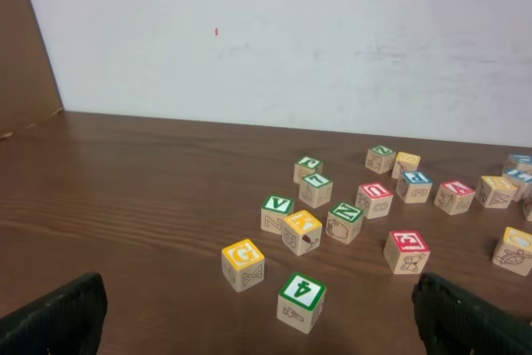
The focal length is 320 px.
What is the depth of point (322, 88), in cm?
57.2
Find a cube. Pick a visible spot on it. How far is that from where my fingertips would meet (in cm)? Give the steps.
Where the fingertips would meet: at (254, 291), depth ~ 9.5 cm
Cube: at (301, 294), depth ~ 25.6 cm
Forward = object depth - fingertip depth = 25.6 - 9.5 = 16.1 cm
Right of the fingertips ~ 3.7 cm
Down from the fingertips ~ 5.9 cm
Distance = sqrt(forward**2 + right**2 + down**2) = sqrt(16.1**2 + 3.7**2 + 5.9**2) = 17.5 cm
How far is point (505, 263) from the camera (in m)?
0.316
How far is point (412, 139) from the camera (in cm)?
57.9
